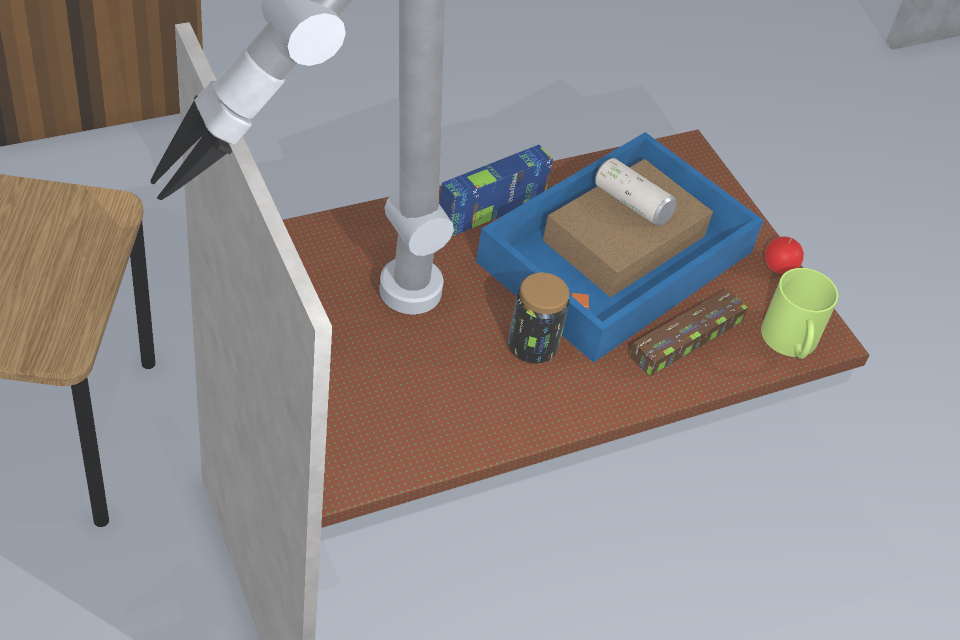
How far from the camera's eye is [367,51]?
11.757 ft

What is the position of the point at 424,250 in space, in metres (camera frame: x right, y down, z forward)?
(-0.080, -0.101, 2.024)

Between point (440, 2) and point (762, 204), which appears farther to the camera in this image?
point (762, 204)

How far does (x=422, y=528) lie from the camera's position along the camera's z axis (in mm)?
2661

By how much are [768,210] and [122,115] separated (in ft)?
5.08

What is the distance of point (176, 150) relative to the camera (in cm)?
172.1

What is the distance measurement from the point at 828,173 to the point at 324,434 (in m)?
2.12

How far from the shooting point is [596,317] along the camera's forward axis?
2.06 metres

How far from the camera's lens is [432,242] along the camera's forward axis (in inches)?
79.52

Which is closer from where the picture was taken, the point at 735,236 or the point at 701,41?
the point at 735,236

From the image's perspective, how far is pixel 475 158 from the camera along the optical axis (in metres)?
3.36

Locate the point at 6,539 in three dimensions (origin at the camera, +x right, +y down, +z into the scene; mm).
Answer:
(-861, 399, 2544)

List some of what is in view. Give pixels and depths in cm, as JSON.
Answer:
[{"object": "can", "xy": [635, 191], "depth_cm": 220.8}]

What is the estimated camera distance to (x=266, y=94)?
5.444 ft

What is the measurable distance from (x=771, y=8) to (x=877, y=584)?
6.042 feet

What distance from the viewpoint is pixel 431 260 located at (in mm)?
2078

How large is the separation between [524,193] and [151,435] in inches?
37.36
